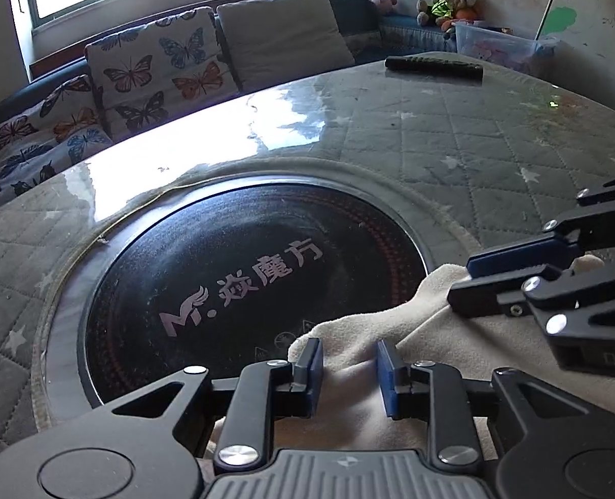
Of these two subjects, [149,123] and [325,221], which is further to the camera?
[149,123]

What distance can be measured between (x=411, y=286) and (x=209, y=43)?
1679 mm

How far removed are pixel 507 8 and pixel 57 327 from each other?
6.629 feet

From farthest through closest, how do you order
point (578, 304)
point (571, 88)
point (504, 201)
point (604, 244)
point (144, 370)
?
point (571, 88)
point (504, 201)
point (144, 370)
point (604, 244)
point (578, 304)

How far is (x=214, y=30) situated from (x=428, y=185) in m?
1.62

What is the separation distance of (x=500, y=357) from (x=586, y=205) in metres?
0.09

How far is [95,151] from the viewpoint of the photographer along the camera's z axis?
1.26 meters

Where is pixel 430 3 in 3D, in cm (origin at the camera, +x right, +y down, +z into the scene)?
(65.6, -140.9, 172.6)

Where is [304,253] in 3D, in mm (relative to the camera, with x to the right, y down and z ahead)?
(-2, 3, 252)

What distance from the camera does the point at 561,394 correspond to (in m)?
0.07

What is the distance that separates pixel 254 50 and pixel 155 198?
1562mm

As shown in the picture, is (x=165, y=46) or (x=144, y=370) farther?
(x=165, y=46)

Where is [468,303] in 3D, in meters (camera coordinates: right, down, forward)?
(0.071, 0.024, 0.155)

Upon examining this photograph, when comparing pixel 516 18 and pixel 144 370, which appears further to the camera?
pixel 516 18

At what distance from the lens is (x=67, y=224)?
1.052 feet

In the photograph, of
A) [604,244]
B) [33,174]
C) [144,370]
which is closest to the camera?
[604,244]

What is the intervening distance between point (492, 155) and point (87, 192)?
1.377 feet

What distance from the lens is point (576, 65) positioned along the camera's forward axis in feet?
3.96

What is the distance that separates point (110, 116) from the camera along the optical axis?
4.587 feet

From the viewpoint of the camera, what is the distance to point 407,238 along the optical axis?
0.821 feet

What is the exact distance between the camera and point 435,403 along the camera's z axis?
7.8 cm

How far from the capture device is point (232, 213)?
0.30 metres

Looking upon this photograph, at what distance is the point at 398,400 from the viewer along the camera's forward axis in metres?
0.10
